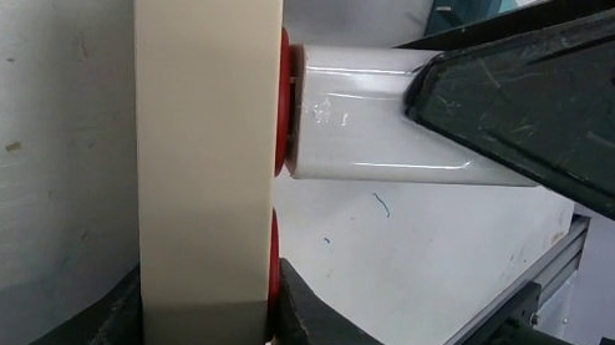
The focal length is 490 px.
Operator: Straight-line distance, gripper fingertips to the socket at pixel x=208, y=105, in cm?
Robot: 6.9 cm
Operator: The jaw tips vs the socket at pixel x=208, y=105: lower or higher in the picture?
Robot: lower
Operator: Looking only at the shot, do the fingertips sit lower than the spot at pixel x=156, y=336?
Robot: no
